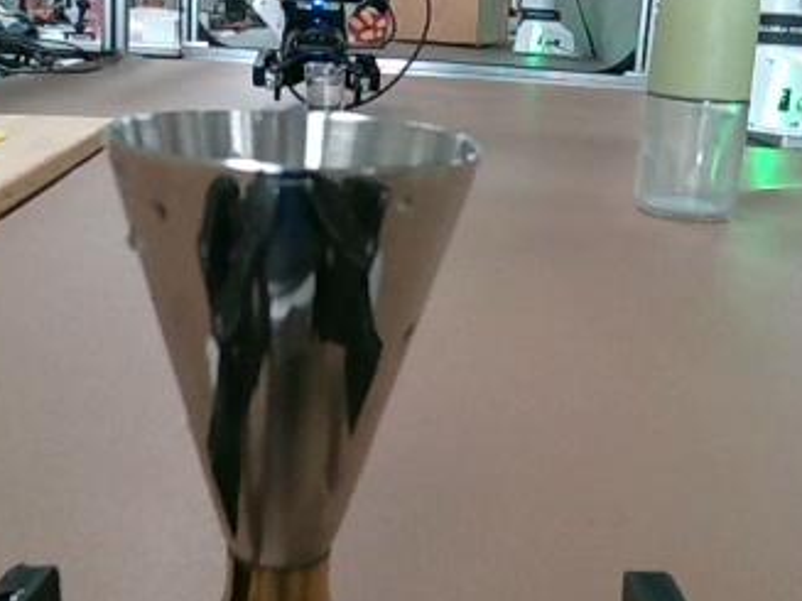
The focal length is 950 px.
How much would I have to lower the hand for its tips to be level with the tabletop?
The tips are 1.3 inches up.
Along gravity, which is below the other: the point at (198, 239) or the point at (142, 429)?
The point at (142, 429) is lower.
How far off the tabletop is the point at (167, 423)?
Its height is 0.0 inches.
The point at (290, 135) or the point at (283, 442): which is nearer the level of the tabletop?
It's the point at (283, 442).
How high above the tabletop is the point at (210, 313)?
Its height is 3.8 inches.
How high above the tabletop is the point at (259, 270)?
It's 4.1 inches up.
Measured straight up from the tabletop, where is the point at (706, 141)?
Its height is 2.2 inches.
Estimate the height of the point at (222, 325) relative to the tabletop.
Its height is 3.8 inches.
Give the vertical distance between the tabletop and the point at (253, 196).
Its height is 4.4 inches.
